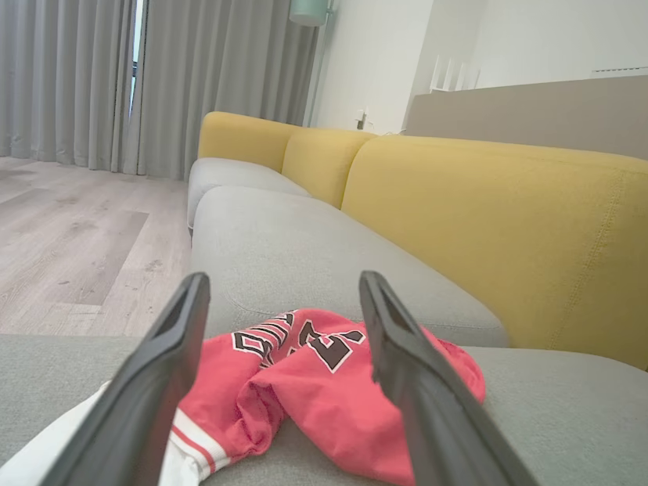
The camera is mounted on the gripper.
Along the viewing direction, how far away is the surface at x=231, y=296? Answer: Roughly 0.60 metres.
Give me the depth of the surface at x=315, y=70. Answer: Roughly 3.39 metres.
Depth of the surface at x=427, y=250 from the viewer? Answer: Roughly 1.09 metres.
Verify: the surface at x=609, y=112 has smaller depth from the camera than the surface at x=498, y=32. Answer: Yes.
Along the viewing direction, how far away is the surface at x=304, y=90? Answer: Roughly 3.52 metres.
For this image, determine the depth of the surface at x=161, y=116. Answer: Roughly 3.18 metres.
